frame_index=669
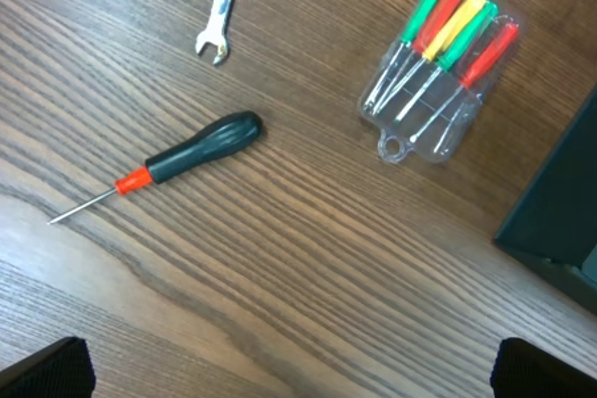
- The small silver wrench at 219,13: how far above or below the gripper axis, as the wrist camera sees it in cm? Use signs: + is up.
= +6.2
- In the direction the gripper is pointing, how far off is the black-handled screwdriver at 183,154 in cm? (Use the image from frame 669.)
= 18.0
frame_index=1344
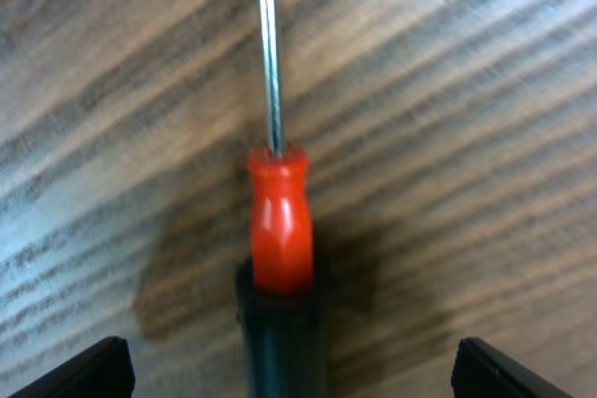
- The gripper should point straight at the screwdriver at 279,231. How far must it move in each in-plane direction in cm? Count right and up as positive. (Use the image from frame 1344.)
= (-0.2, +3.7)
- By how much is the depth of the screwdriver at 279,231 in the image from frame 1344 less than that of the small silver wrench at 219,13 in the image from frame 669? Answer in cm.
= 19.8
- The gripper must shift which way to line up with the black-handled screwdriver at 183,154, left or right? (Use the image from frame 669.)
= left
